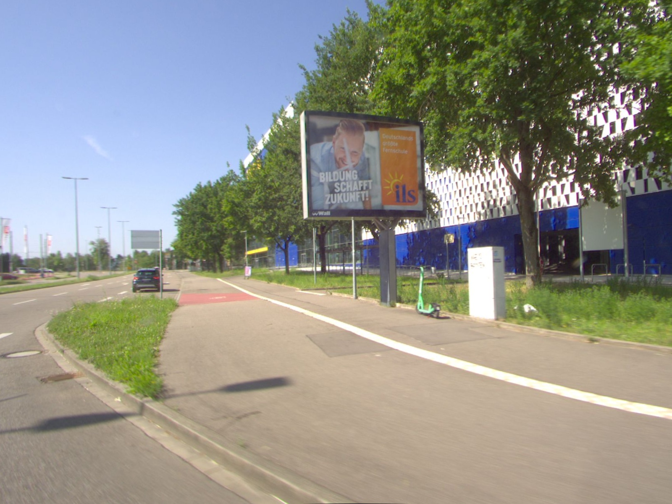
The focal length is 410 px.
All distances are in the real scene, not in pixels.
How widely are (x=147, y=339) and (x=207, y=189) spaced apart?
6180 centimetres

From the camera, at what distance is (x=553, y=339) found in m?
6.70

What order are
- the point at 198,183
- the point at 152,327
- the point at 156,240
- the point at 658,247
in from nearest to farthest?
the point at 152,327 < the point at 156,240 < the point at 658,247 < the point at 198,183

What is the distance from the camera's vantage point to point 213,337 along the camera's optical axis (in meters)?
8.09

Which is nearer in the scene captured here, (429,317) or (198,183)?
(429,317)

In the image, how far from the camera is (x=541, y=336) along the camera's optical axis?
7.01 metres

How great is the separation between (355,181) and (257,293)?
11.2m

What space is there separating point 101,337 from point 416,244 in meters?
39.2

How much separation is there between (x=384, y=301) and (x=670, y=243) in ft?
64.9

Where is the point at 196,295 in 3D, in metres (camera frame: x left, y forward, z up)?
(7.48, 22.49, -2.27)

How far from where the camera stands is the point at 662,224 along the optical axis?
2242 centimetres

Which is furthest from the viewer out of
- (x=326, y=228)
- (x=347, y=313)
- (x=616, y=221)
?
(x=326, y=228)

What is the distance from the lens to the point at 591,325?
25.6 ft

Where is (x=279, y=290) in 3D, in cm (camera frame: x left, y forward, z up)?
(304, 2224, -201)

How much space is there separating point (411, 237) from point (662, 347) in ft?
132

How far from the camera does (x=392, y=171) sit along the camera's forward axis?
39.9 feet

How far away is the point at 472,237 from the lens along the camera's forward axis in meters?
36.7

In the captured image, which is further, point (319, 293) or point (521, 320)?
point (319, 293)

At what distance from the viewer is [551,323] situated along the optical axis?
7.48 m

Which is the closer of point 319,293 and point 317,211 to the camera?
point 317,211

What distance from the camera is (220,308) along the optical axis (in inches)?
536

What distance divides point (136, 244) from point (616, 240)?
20576mm

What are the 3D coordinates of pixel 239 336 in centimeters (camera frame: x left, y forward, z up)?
(189, 813, -158)
